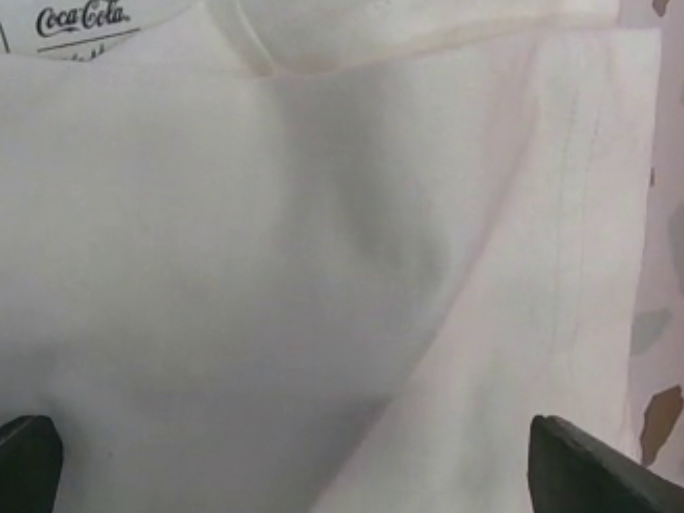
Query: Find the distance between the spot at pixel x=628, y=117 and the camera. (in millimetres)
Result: 196
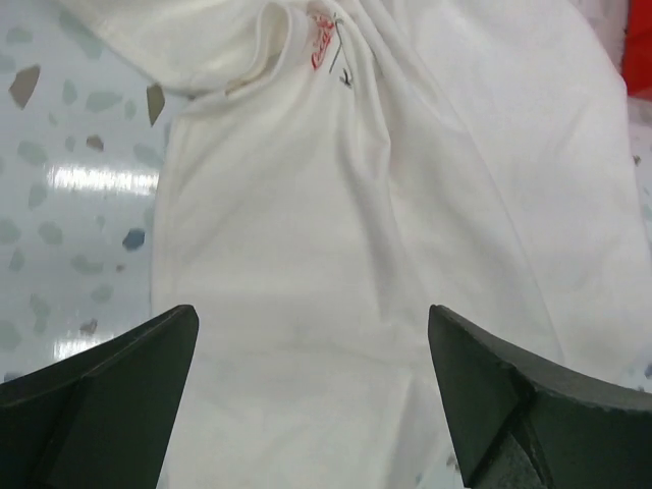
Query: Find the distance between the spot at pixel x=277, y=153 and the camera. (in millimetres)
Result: 276
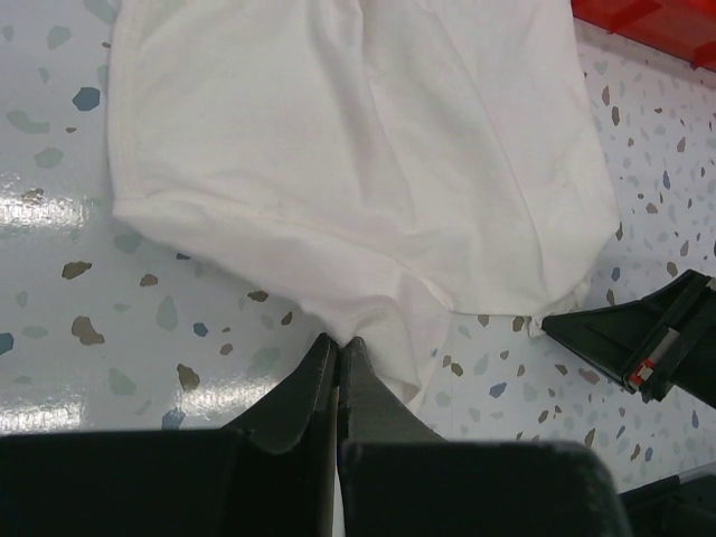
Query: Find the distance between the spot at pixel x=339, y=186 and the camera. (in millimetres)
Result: 314
